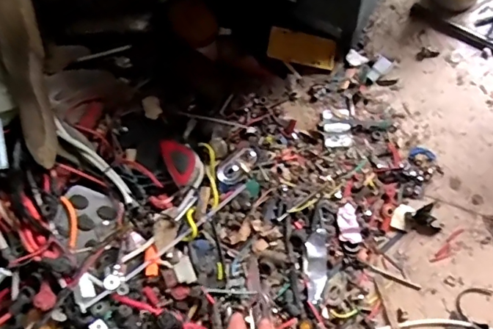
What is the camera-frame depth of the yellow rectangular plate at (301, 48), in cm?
58.1
